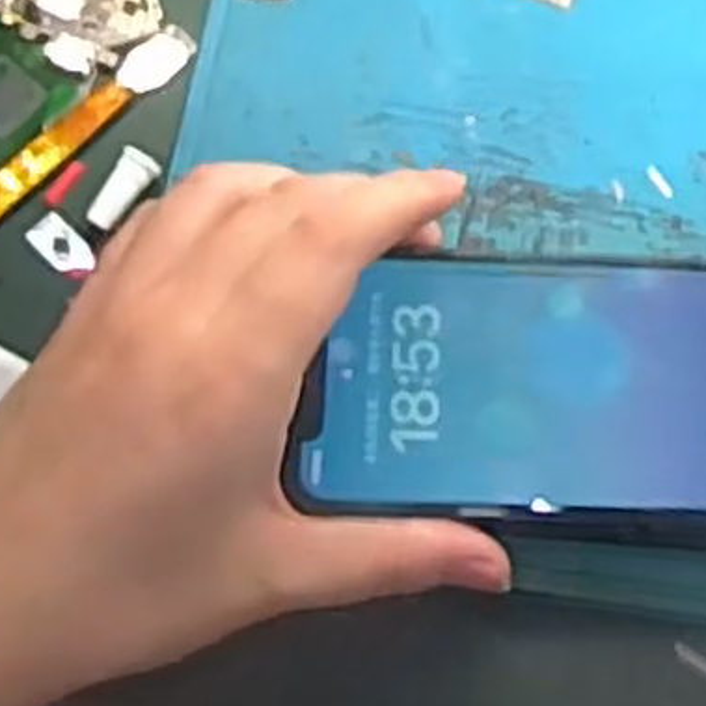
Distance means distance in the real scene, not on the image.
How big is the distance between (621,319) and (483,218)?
0.165ft

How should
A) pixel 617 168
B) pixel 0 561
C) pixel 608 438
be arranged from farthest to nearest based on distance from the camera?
pixel 617 168 > pixel 608 438 > pixel 0 561

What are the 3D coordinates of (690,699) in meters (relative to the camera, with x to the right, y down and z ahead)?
(0.084, 0.086, 0.327)

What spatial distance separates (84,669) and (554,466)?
118 millimetres

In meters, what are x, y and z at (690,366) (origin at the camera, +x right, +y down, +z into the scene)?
(0.087, 0.004, 0.333)

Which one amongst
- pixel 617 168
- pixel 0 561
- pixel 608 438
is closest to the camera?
pixel 0 561

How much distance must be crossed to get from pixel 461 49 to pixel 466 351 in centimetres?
10.0

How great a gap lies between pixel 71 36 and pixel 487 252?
0.136 meters

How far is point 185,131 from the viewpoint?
1.211ft

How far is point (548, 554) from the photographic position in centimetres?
32.6

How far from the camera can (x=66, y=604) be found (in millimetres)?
289

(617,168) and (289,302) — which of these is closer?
(289,302)

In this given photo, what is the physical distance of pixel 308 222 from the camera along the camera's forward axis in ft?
0.989

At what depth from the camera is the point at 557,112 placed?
0.372 meters

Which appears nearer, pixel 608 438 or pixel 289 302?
pixel 289 302

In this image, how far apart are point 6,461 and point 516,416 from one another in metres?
0.121

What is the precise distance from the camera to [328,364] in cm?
33.3

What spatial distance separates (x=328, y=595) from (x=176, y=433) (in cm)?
6.0

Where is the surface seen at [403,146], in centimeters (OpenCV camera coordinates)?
(1.4, -5.9, 36.8)

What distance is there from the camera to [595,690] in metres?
0.329

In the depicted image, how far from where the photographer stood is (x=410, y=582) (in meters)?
0.318

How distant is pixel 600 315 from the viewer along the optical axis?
1.111ft

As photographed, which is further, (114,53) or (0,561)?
(114,53)
